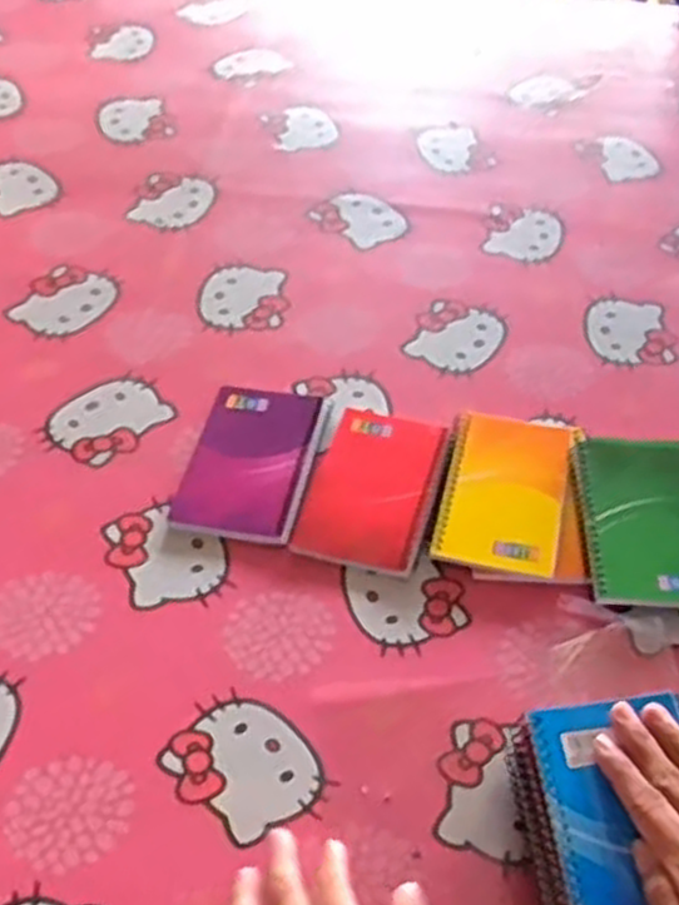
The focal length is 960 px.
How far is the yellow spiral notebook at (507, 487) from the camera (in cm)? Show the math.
Edge pixels: (509, 417), (509, 579)
Actual span ~ 11.3 cm
Apparent span = 579 - 417 = 162 px
Distance = focal length * actual span / apparent span = 960 * 11.3 / 162 = 67.0 cm
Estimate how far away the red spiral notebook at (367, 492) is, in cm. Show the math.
Edge pixels: (390, 415), (350, 566)
Actual span ~ 10.9 cm
Apparent span = sqrt((390 - 350)**2 + (566 - 415)**2) = 156 px
Distance = focal length * actual span / apparent span = 960 * 10.9 / 156 = 67.1 cm
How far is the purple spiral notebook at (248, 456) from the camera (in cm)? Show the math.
Edge pixels: (273, 391), (223, 537)
Actual span ~ 11.0 cm
Apparent span = sqrt((273 - 223)**2 + (537 - 391)**2) = 154 px
Distance = focal length * actual span / apparent span = 960 * 11.0 / 154 = 68.6 cm
